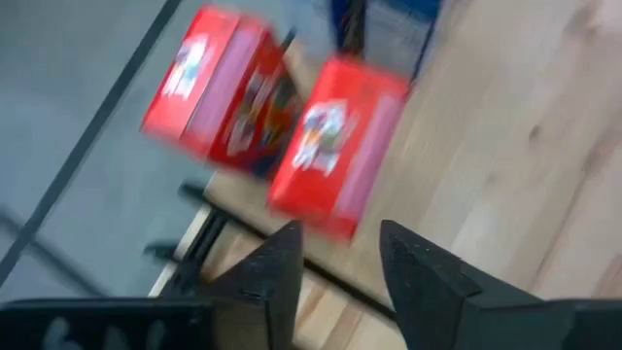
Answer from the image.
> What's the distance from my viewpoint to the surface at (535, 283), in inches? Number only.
13.8
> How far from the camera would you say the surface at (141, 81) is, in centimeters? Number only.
145.4
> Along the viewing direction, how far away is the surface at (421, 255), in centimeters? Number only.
7.7
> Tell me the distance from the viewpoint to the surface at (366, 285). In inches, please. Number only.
9.5
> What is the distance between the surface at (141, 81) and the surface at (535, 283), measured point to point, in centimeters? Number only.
162.7
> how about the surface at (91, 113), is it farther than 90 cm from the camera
Yes.
